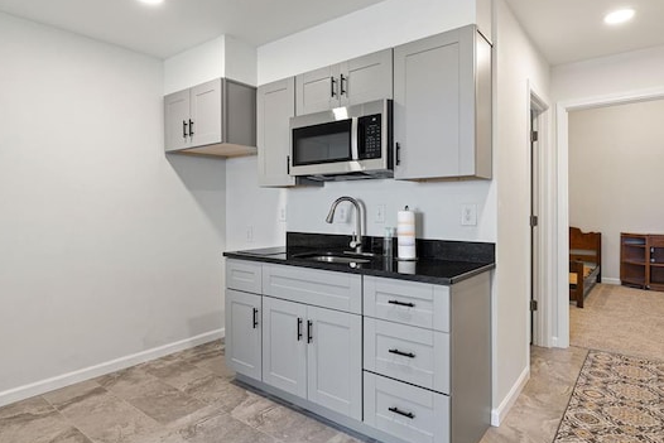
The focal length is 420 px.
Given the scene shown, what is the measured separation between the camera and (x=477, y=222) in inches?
91.5

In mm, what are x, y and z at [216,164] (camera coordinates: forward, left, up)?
(3732, 1029, 508)

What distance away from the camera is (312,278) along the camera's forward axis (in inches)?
90.7

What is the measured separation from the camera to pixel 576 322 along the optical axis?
4228mm

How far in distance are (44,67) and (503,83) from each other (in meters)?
2.87

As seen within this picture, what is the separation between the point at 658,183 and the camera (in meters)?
5.88

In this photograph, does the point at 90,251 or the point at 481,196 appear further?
the point at 90,251

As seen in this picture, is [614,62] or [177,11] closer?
[177,11]

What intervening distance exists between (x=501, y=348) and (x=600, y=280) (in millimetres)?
4956

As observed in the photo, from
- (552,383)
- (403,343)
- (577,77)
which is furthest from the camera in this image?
(577,77)

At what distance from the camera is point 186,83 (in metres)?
3.21

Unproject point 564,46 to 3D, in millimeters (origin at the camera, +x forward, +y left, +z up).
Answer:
(3041, -1683, 1271)

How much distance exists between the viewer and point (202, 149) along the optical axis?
10.7 feet

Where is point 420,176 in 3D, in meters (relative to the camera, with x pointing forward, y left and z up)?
(2.23, -0.47, 0.24)

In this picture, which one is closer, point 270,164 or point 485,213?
point 485,213

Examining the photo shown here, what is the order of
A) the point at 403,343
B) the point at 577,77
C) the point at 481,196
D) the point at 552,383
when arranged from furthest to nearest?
the point at 577,77
the point at 552,383
the point at 481,196
the point at 403,343

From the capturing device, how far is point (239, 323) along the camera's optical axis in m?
2.73

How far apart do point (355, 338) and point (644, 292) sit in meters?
5.33

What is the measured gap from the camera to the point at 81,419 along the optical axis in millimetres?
2378

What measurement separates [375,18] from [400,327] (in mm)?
1761

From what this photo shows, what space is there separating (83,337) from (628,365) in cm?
389

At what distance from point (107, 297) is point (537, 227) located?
3.38 metres

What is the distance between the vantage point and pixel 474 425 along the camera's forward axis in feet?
6.76
